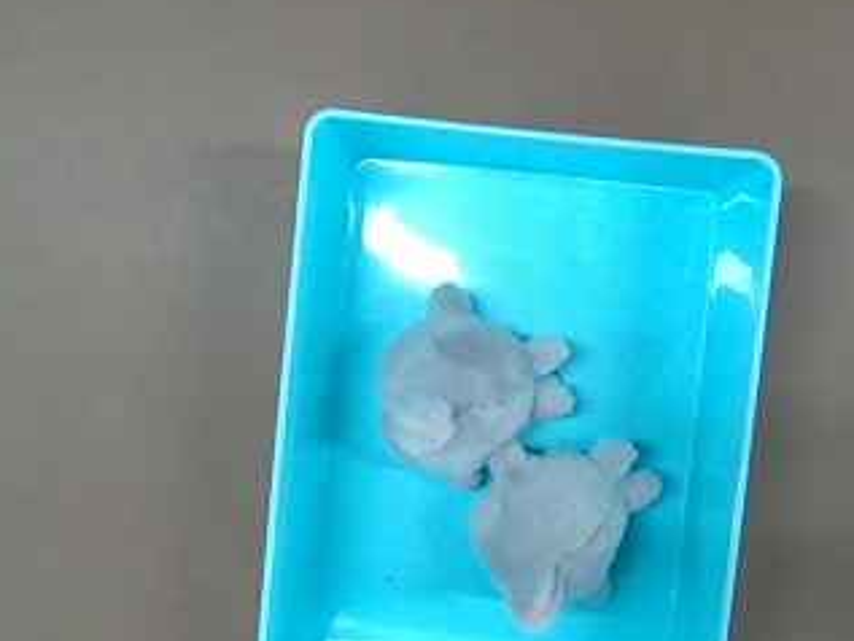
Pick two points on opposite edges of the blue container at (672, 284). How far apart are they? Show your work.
Physical size ≈ 24.6 cm
Edge pixels: (278, 418), (747, 464)
Size in pixels = √((747 - 278)² + (464 - 418)²) = 471 px
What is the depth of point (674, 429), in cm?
63.5
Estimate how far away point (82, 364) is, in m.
0.63
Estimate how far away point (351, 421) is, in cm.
63.6
